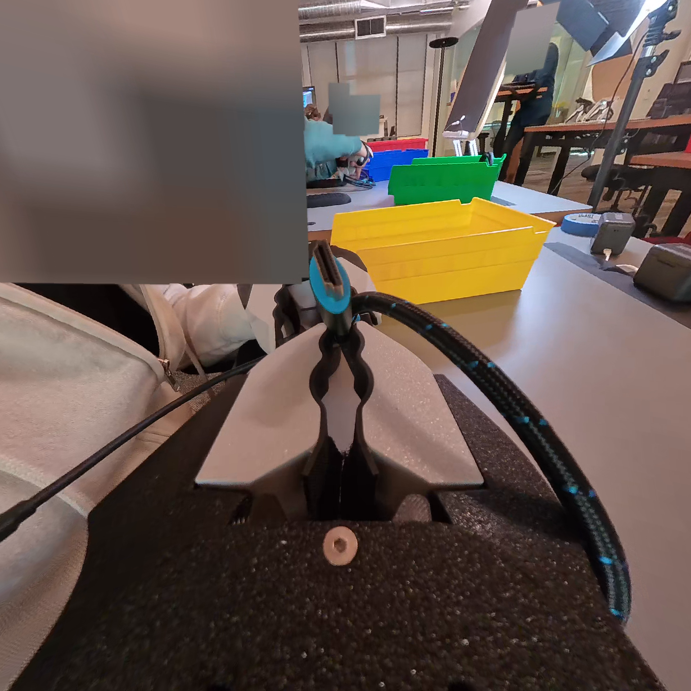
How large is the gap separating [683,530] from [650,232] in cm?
287.6

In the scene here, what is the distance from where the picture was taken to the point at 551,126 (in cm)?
221.9

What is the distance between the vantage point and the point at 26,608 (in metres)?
0.17

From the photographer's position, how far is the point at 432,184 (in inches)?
31.56

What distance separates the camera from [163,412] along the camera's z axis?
224mm

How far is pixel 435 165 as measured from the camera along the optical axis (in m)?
0.77

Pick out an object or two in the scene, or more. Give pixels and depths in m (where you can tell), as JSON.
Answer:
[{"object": "braided HDMI cable", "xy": [523, 422]}, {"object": "cream jacket", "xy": [75, 374], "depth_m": 0.181}]

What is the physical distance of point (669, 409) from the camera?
0.864 feet

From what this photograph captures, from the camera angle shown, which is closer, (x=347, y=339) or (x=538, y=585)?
(x=538, y=585)

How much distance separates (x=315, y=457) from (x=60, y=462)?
0.18m

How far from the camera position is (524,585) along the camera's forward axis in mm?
46

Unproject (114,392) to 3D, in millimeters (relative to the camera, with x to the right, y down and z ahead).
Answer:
(-154, 31, 193)

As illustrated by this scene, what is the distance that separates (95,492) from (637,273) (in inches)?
26.96

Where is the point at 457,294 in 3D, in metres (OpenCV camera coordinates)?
(0.174, -0.079, 0.448)

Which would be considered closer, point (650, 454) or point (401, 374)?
point (401, 374)

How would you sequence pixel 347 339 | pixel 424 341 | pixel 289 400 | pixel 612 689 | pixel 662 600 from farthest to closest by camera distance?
pixel 424 341
pixel 662 600
pixel 347 339
pixel 289 400
pixel 612 689

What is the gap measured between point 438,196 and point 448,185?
3.9cm

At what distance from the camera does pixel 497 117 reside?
15.938 ft
